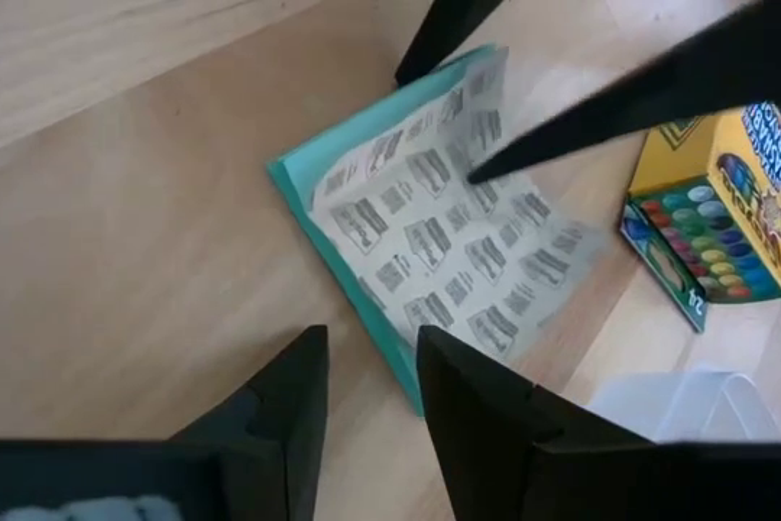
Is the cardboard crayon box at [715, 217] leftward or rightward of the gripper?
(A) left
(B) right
B
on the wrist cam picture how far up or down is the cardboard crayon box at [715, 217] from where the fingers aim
up 1.1 cm
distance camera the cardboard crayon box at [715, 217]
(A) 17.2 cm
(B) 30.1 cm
A
